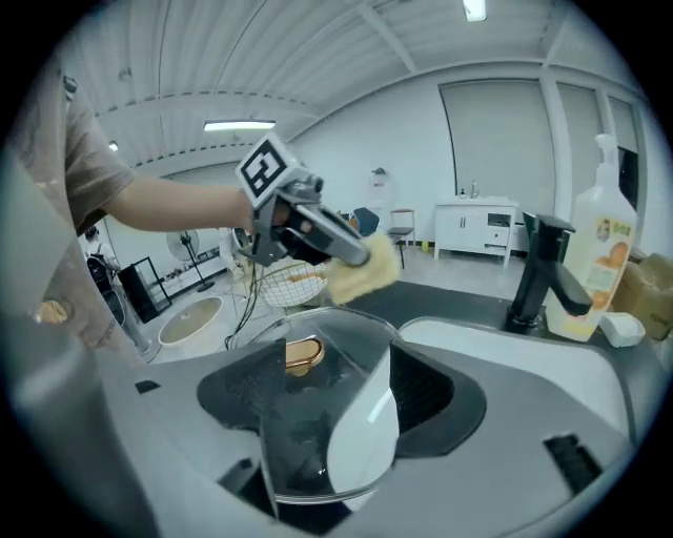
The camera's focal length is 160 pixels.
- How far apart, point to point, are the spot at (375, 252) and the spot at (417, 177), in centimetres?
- 276 centimetres
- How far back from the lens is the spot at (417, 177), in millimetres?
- 2169 millimetres
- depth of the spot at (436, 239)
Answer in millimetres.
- 1946 millimetres
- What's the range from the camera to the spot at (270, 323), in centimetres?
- 154 centimetres
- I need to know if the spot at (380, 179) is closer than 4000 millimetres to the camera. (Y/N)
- Y
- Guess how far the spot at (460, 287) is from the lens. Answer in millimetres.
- 1389 millimetres
